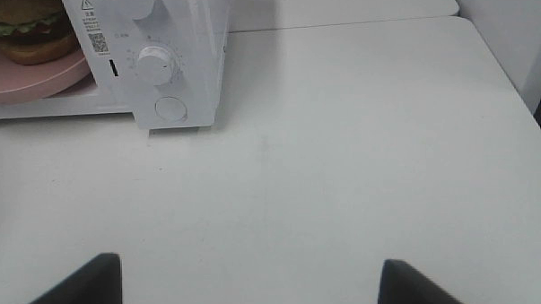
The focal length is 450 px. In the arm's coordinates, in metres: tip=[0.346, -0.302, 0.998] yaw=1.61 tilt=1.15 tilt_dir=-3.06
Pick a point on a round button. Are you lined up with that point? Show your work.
Round button: at (157, 66)
Where the gripper would land if it went straight down: below the image
Error right in the image ≈ -0.103 m
Error up in the image ≈ 0.328 m
Image right, in the arm's axes = (cos(yaw), sin(yaw)) = (cos(1.61), sin(1.61)) = (-0.039, 0.999)
Image up, in the arm's axes = (-sin(yaw), cos(yaw)) = (-0.999, -0.039)
Move = error right · image right + error up · image up = -0.103 · (-0.039, 0.999) + 0.328 · (-0.999, -0.039) = (-0.324, -0.116) m
Goal = tip + move = (0.346, -0.302) + (-0.324, -0.116) = (0.022, -0.418) m
Length of the move = √((-0.324)² + (-0.116)²) = 0.344 m
Lined up (within 0.02 m)? 0.344 ≥ 0.02, so no
